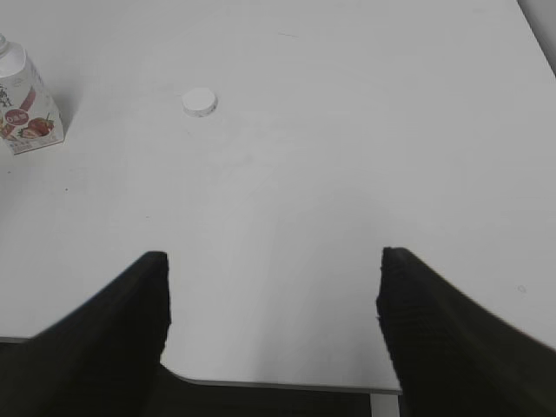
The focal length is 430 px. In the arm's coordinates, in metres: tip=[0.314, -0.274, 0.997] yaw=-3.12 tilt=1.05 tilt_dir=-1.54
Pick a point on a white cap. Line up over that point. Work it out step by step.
White cap: pixel (200, 102)
Spot straight below the gripper: (279, 415)
Error right in the picture ≈ -0.084 m
Error up in the picture ≈ 0.325 m
Picture right, in the arm's axes = (cos(yaw), sin(yaw)) = (cos(-3.12), sin(-3.12)) = (-1.000, -0.022)
Picture up, in the arm's axes = (-sin(yaw), cos(yaw)) = (0.022, -1.000)
Move = error right · picture right + error up · picture up = -0.084 · (-1.000, -0.022) + 0.325 · (0.022, -1.000) = (0.091, -0.323) m
Target = tip + move = (0.314, -0.274) + (0.091, -0.323) = (0.405, -0.597) m
Length of the move = √(0.091² + (-0.323)²) = 0.336 m
Already lined up (within 0.02 m)? 0.336 ≥ 0.02, so no
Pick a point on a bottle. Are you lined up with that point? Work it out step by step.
Bottle: pixel (31, 126)
Spot straight below the gripper: (279, 415)
Error right in the picture ≈ -0.237 m
Error up in the picture ≈ 0.254 m
Picture right, in the arm's axes = (cos(yaw), sin(yaw)) = (cos(-3.12), sin(-3.12)) = (-1.000, -0.022)
Picture up, in the arm's axes = (-sin(yaw), cos(yaw)) = (0.022, -1.000)
Move = error right · picture right + error up · picture up = -0.237 · (-1.000, -0.022) + 0.254 · (0.022, -1.000) = (0.243, -0.249) m
Target = tip + move = (0.314, -0.274) + (0.243, -0.249) = (0.557, -0.523) m
Length of the move = √(0.243² + (-0.249)²) = 0.348 m
Lined up (within 0.02 m)? 0.348 ≥ 0.02, so no
